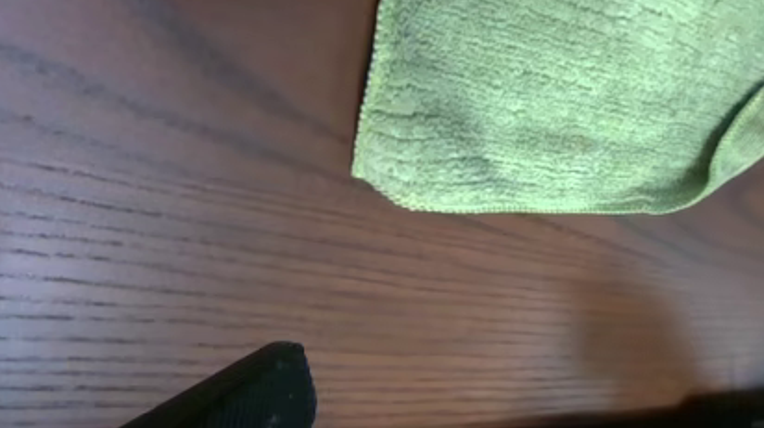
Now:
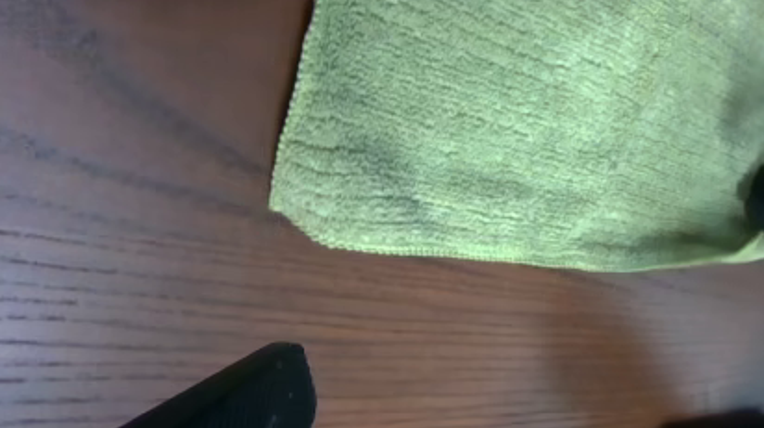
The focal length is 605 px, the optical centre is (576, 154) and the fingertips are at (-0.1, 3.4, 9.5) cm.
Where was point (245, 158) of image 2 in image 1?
[293, 107]
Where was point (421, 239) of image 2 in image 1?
[494, 197]
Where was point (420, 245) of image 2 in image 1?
[492, 202]
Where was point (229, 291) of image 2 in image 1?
[269, 240]
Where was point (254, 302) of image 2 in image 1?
[294, 253]
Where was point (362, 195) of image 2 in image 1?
[439, 158]
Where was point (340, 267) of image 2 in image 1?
[380, 222]
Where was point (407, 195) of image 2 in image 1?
[478, 155]
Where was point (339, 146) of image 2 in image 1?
[417, 112]
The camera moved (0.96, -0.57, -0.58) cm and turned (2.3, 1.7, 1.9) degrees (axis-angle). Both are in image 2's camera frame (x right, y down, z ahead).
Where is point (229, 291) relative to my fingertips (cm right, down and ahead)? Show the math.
Same point in image 1: (269, 240)
Lens distortion: small, but there's too little parallax to triangulate reliably
Depth ≈ 19.3 cm
Right of the camera = (x − centre x) × depth / focal length = (229 − 576) × 19.3 / 605 = -11.1 cm
Down from the camera = (y − centre y) × depth / focal length = (291 − 154) × 19.3 / 605 = 4.4 cm
Offset = (right, down, depth) − fingertips = (-11.1, 4.4, 19.3) − (-0.1, 3.4, 9.5) = (-11.0, 1.0, 9.8) cm
Between the fingers? no
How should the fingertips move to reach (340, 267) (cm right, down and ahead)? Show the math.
Same point in image 1: (380, 222)
Lens distortion: small
With the camera's turn undone = (380, 222) rotated by (-2.3, -1.7, -1.9) degrees = (362, 254)
Parallax in x = 362 − 340 = 22 px
Pixels from centre = 362 − 576 = -214 px
Depth = (focal length × move right − pixels from centre × move ahead) / parallax = (605 × 0.96 − (-214) × (-0.58)) / 22 = (580.8 − 124.12) / 22 = 456.68 / 22 = 20.8 cm
Right of the camera = (x − centre x) × depth / focal length = (340 − 576) × 20.8 / 605 = -8.1 cm
Down from the camera = (y − centre y) × depth / focal length = (267 − 154) × 20.8 / 605 = 3.9 cm
Offset = (right, down, depth) − fingertips = (-8.1, 3.9, 20.8) − (-0.1, 3.4, 9.5) = (-8.0, 0.5, 11.3) cm
Between the fingers? no
